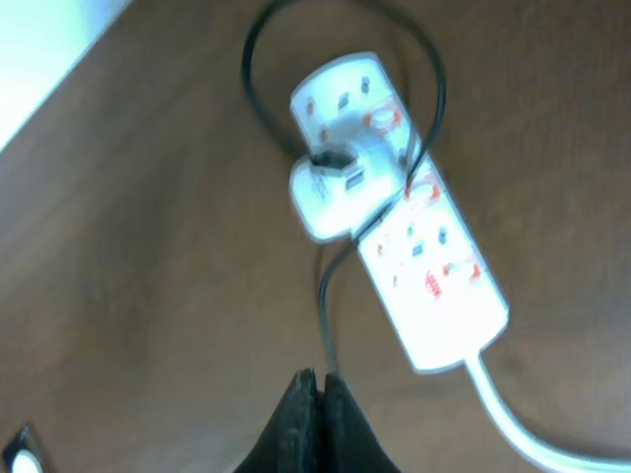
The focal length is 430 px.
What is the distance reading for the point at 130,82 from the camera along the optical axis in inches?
16.87

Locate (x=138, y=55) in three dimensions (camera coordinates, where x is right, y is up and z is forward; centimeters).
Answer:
(-17.4, 17.8, 42.1)

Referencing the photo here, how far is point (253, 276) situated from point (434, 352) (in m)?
0.165

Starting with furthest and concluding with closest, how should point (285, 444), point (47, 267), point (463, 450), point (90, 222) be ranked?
point (47, 267)
point (90, 222)
point (463, 450)
point (285, 444)

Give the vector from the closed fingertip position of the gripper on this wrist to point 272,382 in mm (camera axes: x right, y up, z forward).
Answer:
(-38, -90, 268)

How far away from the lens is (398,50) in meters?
0.303

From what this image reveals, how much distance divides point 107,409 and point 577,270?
46.6 centimetres

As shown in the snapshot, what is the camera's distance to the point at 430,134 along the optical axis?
292 millimetres

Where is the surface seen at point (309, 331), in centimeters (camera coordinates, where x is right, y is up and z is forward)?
(-0.4, -7.7, 34.5)

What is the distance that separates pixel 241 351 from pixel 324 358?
0.081 meters

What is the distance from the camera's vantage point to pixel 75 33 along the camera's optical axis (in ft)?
1.357

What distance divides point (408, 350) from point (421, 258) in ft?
0.210

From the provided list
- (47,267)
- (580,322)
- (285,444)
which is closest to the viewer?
(285,444)

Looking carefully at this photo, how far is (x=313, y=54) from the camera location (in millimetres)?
336

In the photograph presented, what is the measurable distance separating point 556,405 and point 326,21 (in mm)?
316

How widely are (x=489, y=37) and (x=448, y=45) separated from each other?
2.6 centimetres

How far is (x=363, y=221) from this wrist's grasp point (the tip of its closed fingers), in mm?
203

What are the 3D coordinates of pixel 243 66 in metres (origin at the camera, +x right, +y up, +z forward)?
(-0.061, 0.146, 0.366)

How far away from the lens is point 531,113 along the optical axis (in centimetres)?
26.5

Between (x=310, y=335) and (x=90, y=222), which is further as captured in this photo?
(x=90, y=222)

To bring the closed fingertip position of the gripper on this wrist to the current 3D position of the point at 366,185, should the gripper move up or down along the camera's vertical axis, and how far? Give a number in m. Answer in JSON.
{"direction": "up", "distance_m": 0.065}

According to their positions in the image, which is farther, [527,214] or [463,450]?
[463,450]

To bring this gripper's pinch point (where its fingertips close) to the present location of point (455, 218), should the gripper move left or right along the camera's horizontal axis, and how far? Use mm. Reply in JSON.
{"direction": "right", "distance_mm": 86}

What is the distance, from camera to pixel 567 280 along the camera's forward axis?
259 mm

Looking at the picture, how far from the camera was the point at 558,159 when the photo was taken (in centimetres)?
26.0

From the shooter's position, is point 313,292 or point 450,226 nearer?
point 450,226

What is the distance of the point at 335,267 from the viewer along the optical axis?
33.3 centimetres
